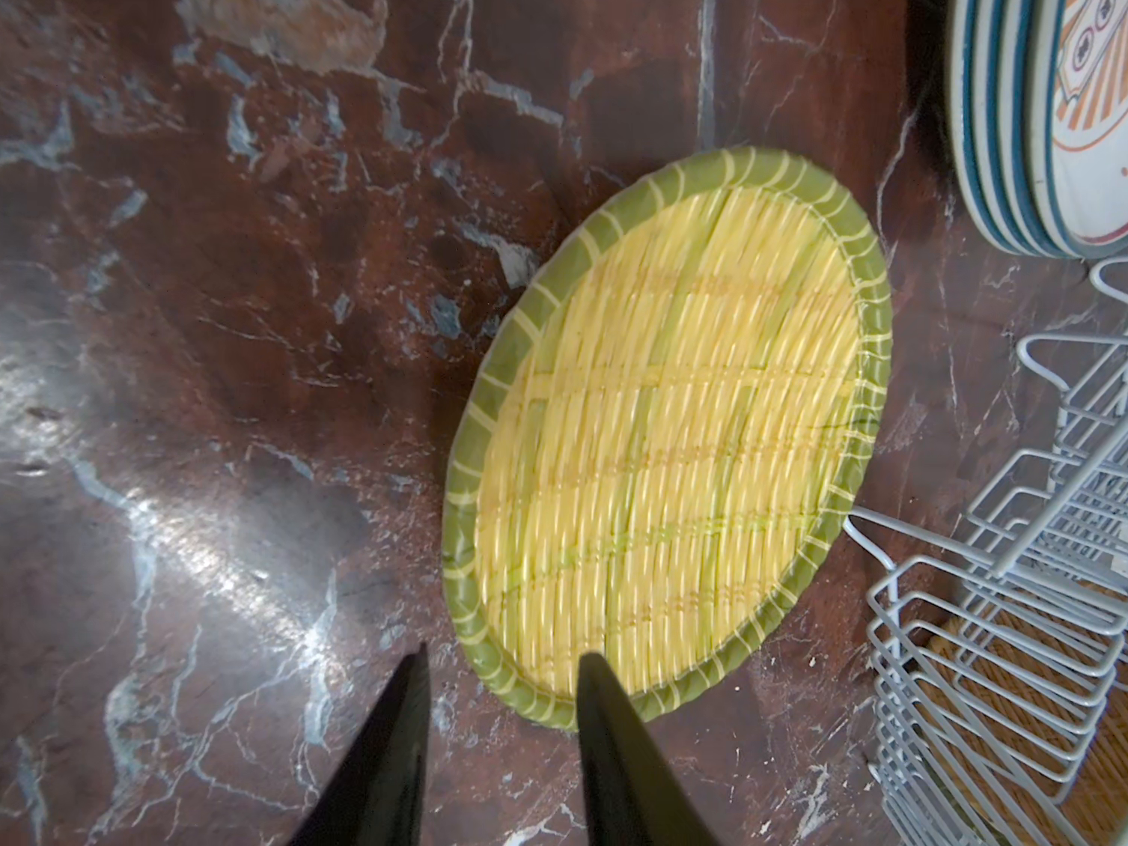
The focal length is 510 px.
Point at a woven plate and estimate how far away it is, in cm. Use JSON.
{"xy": [673, 417], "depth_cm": 16.7}
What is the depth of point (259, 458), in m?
0.12
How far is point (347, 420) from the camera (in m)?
0.13
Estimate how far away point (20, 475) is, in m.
0.10
